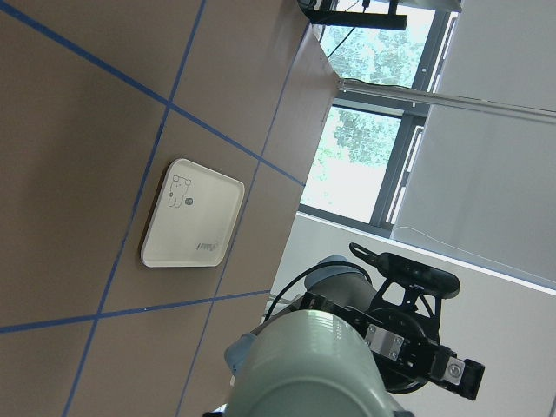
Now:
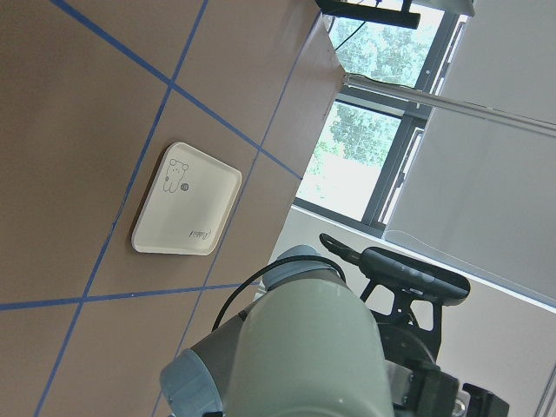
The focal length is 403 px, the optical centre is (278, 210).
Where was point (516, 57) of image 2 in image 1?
[511, 49]
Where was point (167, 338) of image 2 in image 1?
[182, 350]
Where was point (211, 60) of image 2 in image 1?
[205, 78]
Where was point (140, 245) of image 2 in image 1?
[149, 260]
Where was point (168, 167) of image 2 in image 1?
[172, 183]
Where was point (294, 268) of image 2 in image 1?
moved
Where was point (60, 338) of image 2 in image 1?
[78, 355]
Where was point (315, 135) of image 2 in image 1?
[315, 142]
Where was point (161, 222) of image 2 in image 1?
[168, 237]
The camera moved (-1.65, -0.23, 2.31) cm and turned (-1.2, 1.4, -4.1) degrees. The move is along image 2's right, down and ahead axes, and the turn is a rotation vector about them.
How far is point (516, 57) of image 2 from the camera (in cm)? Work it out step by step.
In image 1: (511, 49)
Lens distortion: small
Without the rotation = (511, 49) rotated by (1.2, -1.4, 4.1) degrees = (511, 58)
Parallax in x = 511 - 516 = -5 px, too small to triangulate
Depth by eye: about 226.2 cm
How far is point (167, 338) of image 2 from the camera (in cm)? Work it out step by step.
In image 1: (182, 350)
Lens distortion: small
Without the rotation = (182, 350) rotated by (1.2, -1.4, 4.1) degrees = (163, 334)
Parallax in x = 163 - 167 = -4 px, too small to triangulate
Depth by eye: about 98.7 cm
